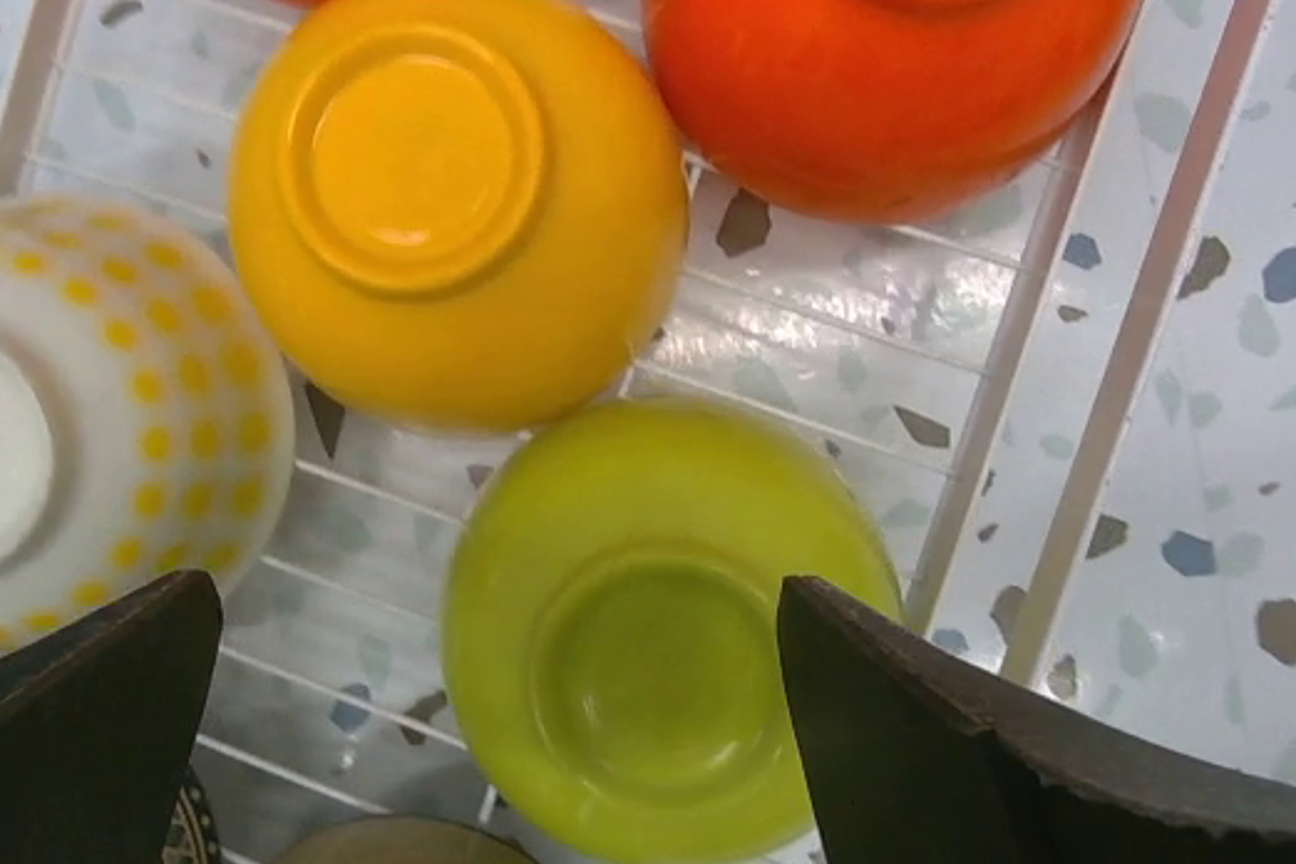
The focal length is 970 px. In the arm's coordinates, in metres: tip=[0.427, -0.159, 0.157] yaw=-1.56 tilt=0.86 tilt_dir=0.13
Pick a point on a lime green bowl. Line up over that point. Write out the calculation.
Lime green bowl: at (629, 549)
Going straight down, the gripper lands at: (537, 561)
Gap right in the image: about 0.019 m
Gap up in the image: about 0.003 m
Image right, in the arm's axes = (cos(yaw), sin(yaw)) = (cos(-1.56), sin(-1.56)) = (0.011, -1.000)
Image up, in the arm's axes = (-sin(yaw), cos(yaw)) = (1.000, 0.011)
Move = gap right * image right + gap up * image up = 0.019 * (0.011, -1.000) + 0.003 * (1.000, 0.011) = (0.003, -0.019) m
New position = tip + move = (0.427, -0.159) + (0.003, -0.019) = (0.430, -0.178) m
Length of the move = sqrt(0.003^2 + (-0.019)^2) = 0.019 m
Already lined up (within 0.02 m)? 0.019 < 0.02, so yes
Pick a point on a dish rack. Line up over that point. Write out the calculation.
Dish rack: at (885, 341)
Going straight down, the gripper lands at: (537, 561)
Gap right in the image: about 0.087 m
Gap up in the image: about 0.053 m
Image right, in the arm's axes = (cos(yaw), sin(yaw)) = (cos(-1.56), sin(-1.56)) = (0.011, -1.000)
Image up, in the arm's axes = (-sin(yaw), cos(yaw)) = (1.000, 0.011)
Move = gap right * image right + gap up * image up = 0.087 * (0.011, -1.000) + 0.053 * (1.000, 0.011) = (0.054, -0.086) m
New position = tip + move = (0.427, -0.159) + (0.054, -0.086) = (0.481, -0.245) m
Length of the move = sqrt(0.054^2 + (-0.086)^2) = 0.102 m
Already lined up (within 0.02 m)? 0.102 >= 0.02, so no
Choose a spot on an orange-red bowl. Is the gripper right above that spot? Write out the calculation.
Orange-red bowl: at (890, 11)
Going straight down, the gripper lands at: (537, 561)
Gap right in the image: about 0.068 m
Gap up in the image: about 0.104 m
Image right, in the arm's axes = (cos(yaw), sin(yaw)) = (cos(-1.56), sin(-1.56)) = (0.011, -1.000)
Image up, in the arm's axes = (-sin(yaw), cos(yaw)) = (1.000, 0.011)
Move = gap right * image right + gap up * image up = 0.068 * (0.011, -1.000) + 0.104 * (1.000, 0.011) = (0.105, -0.067) m
New position = tip + move = (0.427, -0.159) + (0.105, -0.067) = (0.532, -0.226) m
Length of the move = sqrt(0.105^2 + (-0.067)^2) = 0.125 m
Lined up (within 0.02 m)? 0.125 >= 0.02, so no
